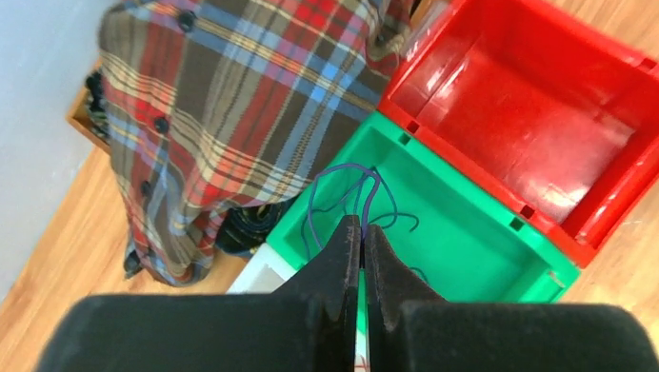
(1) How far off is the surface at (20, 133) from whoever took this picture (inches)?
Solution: 15.6 in
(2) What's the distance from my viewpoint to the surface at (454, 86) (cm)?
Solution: 33.4 cm
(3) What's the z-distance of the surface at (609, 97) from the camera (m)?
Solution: 0.268 m
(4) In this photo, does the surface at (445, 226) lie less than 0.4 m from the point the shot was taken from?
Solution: yep
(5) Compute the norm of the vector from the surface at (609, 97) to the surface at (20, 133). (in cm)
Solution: 49.3 cm
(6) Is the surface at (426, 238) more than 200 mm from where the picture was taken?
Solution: yep
